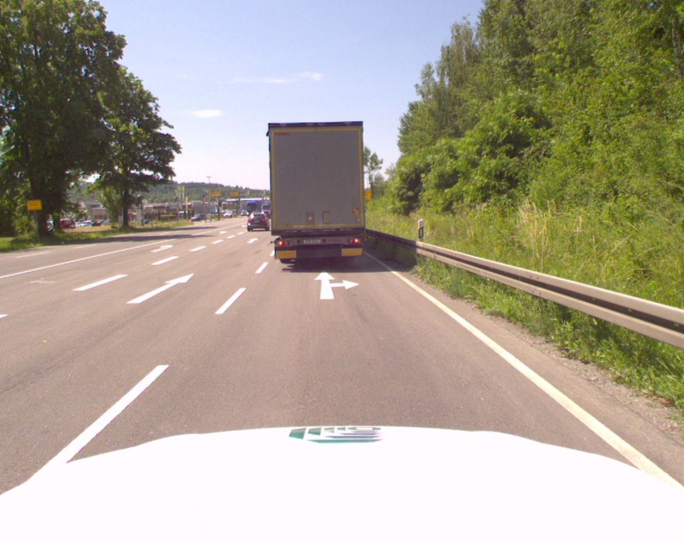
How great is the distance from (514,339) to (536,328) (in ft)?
1.64

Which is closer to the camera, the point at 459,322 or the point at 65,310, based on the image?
the point at 459,322

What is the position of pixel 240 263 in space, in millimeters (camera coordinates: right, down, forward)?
(-3259, -276, 17910)

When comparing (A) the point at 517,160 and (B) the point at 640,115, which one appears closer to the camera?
(B) the point at 640,115

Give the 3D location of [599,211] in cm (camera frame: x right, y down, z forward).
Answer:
(655, -153, 1455)

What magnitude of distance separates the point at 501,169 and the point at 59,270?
15550 millimetres

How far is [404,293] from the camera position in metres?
10.6

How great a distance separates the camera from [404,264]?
16372 mm

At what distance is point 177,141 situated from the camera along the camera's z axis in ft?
209

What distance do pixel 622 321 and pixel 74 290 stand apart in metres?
10.7

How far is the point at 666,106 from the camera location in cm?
1469

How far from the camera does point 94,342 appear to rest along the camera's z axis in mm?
6987

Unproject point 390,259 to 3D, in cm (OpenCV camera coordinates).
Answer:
(151, -41, 1835)

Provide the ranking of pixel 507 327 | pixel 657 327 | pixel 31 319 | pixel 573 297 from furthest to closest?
1. pixel 31 319
2. pixel 507 327
3. pixel 573 297
4. pixel 657 327

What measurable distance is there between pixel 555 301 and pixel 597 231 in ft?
21.4

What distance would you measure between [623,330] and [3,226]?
47211mm

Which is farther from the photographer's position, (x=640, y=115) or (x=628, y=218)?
(x=640, y=115)

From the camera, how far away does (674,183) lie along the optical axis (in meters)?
12.4

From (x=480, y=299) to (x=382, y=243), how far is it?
12.7 meters

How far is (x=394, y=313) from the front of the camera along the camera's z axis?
8685 millimetres

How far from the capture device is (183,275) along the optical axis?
49.0ft

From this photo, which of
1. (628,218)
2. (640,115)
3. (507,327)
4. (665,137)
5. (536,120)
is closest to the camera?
(507,327)

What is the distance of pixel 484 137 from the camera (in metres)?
23.7
